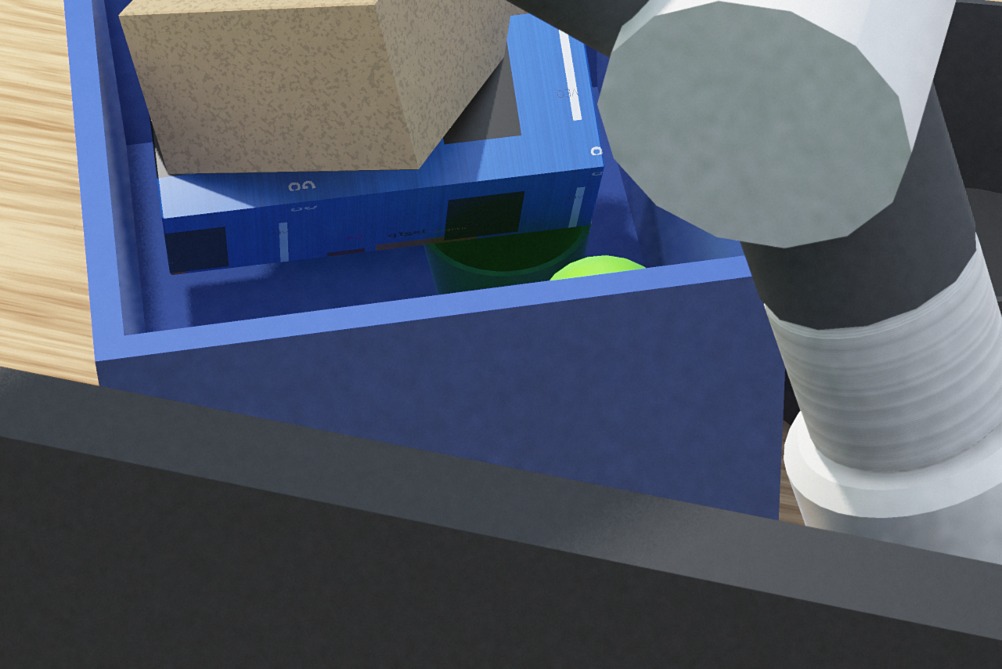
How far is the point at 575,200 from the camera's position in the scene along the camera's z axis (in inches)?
54.87

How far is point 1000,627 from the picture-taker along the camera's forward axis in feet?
2.15

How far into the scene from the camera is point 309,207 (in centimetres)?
135.2

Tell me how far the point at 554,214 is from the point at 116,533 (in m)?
0.71

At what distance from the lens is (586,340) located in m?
1.21

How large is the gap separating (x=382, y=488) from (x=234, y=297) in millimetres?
833

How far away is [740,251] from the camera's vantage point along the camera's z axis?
1237mm

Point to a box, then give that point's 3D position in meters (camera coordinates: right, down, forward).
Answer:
[309,79], at (-0.077, -0.102, 1.290)

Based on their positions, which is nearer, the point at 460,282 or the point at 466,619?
the point at 466,619

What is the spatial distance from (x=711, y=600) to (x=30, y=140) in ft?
3.23

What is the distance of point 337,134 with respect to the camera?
130.0 cm

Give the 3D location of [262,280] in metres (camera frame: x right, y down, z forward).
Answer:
(-0.113, -0.026, 1.522)

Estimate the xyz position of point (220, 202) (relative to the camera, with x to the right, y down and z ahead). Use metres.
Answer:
(-0.117, -0.055, 1.342)

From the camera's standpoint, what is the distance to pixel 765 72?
2.338 ft

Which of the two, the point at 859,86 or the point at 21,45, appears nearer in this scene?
the point at 859,86

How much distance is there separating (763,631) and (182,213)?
70.1 cm

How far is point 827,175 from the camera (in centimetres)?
72.9

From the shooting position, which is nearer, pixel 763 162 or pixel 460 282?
pixel 763 162
